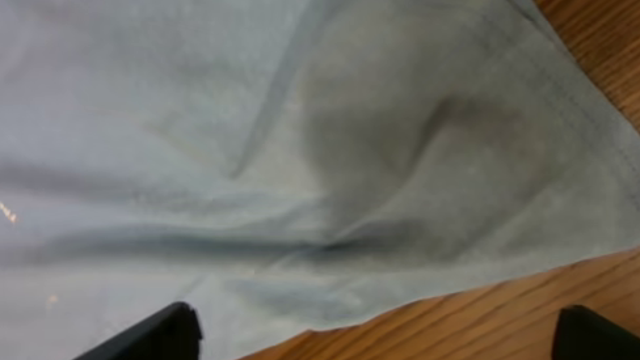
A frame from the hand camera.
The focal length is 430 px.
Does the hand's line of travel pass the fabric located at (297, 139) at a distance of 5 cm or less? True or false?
True
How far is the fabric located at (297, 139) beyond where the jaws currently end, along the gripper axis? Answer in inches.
The along-axis distance from the fingertips to the fabric located at (297, 139) works out to 3.8 in.
